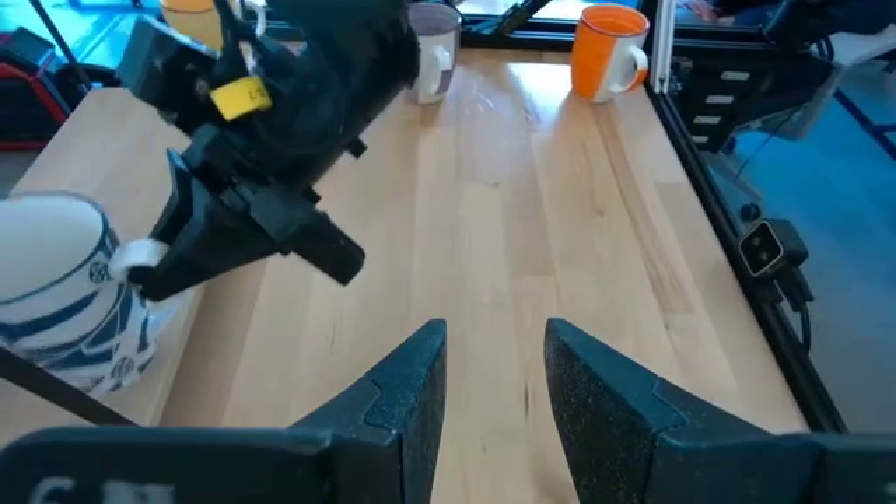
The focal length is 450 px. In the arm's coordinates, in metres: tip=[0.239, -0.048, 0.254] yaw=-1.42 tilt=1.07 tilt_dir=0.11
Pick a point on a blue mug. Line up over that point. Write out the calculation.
Blue mug: pixel (79, 328)
Spot straight below the gripper: below the image
Error right in the image ≈ -0.201 m
Error up in the image ≈ 0.071 m
Image right, in the arm's axes = (cos(yaw), sin(yaw)) = (cos(-1.42), sin(-1.42)) = (0.150, -0.989)
Image up, in the arm's axes = (-sin(yaw), cos(yaw)) = (0.989, 0.150)
Move = error right × image right + error up × image up = -0.201 × (0.150, -0.989) + 0.071 × (0.989, 0.150) = (0.040, 0.209) m
New position = tip + move = (0.239, -0.048) + (0.040, 0.209) = (0.279, 0.161) m
Distance to move = √(0.040² + 0.209²) = 0.213 m
Already lined up (within 0.02 m)? 0.213 ≥ 0.02, so no
